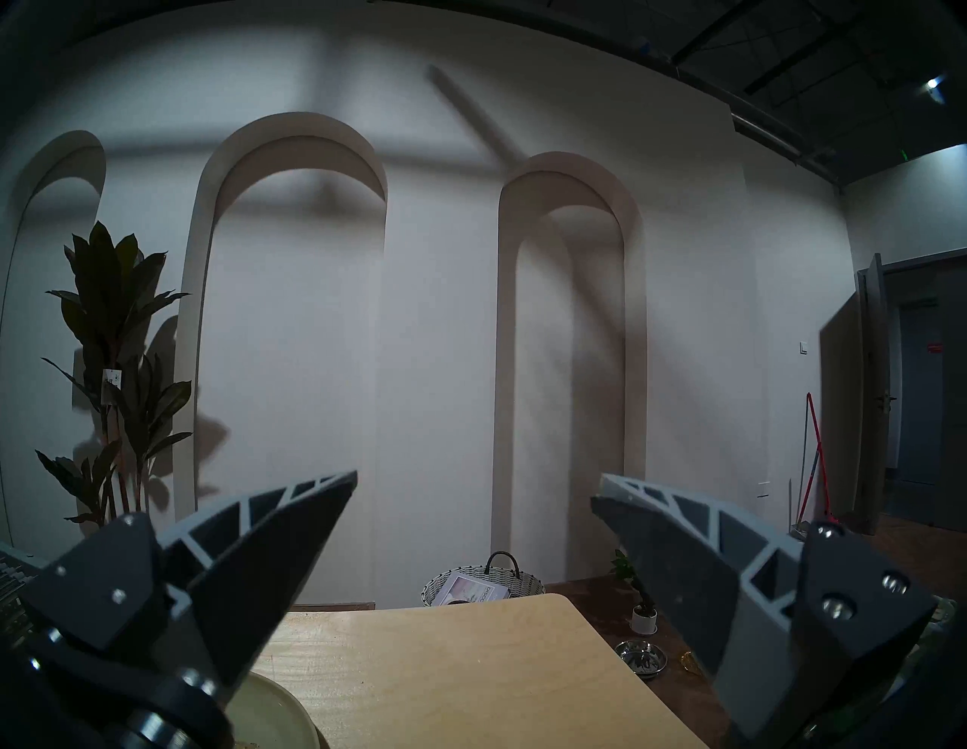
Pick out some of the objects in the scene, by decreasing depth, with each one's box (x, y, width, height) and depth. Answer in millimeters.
1. green potted plant: [612, 549, 45, 86], 1394 mm
2. wicker basket: [421, 551, 124, 55], 1263 mm
3. metal bowl: [615, 640, 52, 40], 1214 mm

